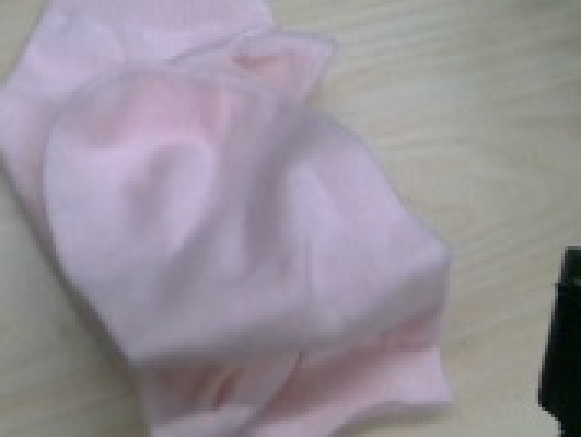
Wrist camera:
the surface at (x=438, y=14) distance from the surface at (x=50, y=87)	0.134 m
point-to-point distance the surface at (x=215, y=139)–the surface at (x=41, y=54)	0.074 m
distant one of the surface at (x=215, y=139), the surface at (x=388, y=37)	The surface at (x=388, y=37)
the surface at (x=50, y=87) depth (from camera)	0.220 m
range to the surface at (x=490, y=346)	0.224 m
